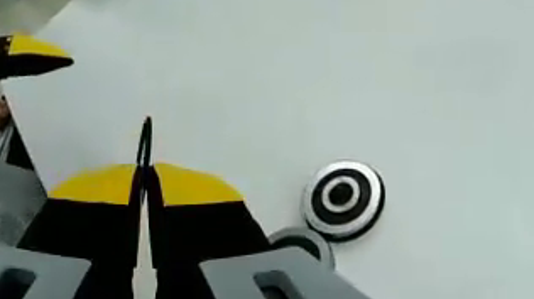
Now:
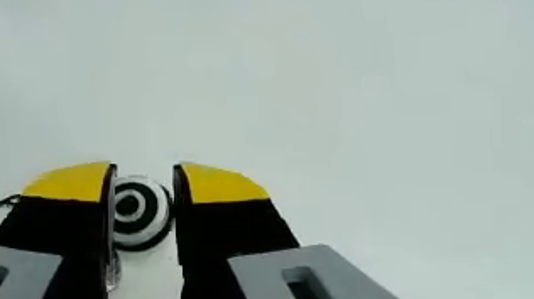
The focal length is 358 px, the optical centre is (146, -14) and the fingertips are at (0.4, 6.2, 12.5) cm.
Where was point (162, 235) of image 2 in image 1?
[372, 222]
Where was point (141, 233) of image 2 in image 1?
[353, 223]
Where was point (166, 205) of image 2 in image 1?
[377, 189]
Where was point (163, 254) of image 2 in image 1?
[370, 242]
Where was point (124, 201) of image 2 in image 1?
[336, 190]
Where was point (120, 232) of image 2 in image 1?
[331, 223]
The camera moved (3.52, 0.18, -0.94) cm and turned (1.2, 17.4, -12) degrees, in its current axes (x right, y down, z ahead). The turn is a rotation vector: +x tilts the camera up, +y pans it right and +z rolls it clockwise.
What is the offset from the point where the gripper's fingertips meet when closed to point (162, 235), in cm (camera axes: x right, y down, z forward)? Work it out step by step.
In image 1: (372, 222)
Lens distortion: too large to triangulate
Estimated depth: about 15.1 cm
Right of the camera: about 0.8 cm
Down from the camera: about 12.7 cm
From the fingertips = (right, down, depth) - fingertips = (0.8, 12.7, 15.1) - (0.4, 6.2, 12.5) = (0.4, 6.5, 2.6) cm
Is that point where the fingertips would close? no
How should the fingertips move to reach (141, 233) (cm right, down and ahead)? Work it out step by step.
In image 1: (353, 223)
Lens distortion: too large to triangulate
Estimated depth: about 14.7 cm
Right of the camera: about -0.2 cm
Down from the camera: about 12.3 cm
From the fingertips = (right, down, depth) - fingertips = (-0.2, 12.3, 14.7) - (0.4, 6.2, 12.5) = (-0.6, 6.1, 2.2) cm
Is that point where the fingertips would close? no
